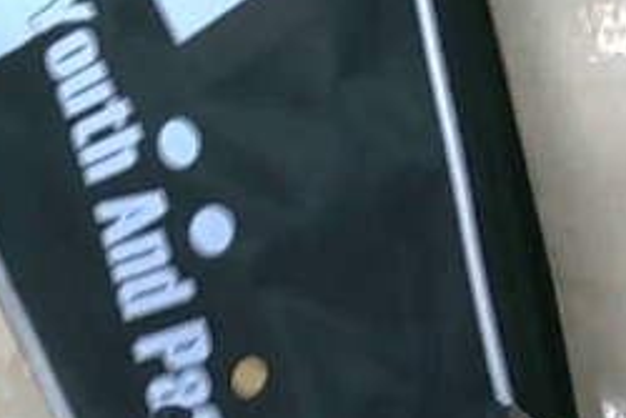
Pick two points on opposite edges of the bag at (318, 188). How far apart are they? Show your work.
True size ≈ 14.0 cm
Opposite edges: (17, 332), (508, 98)
Apparent size = √((508 - 17)² + (332 - 98)²) = 544 px
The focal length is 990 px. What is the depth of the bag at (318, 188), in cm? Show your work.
Distance = focal length × true size / apparent size = 990 × 14.0 / 544 = 25.5 cm
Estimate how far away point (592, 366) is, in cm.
24.1
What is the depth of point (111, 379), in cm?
25.4
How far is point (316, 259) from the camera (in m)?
0.239
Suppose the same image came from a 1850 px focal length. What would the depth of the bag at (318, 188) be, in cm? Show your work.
Distance = focal length × true size / apparent size = 1850 × 14.0 / 544 = 47.6 cm
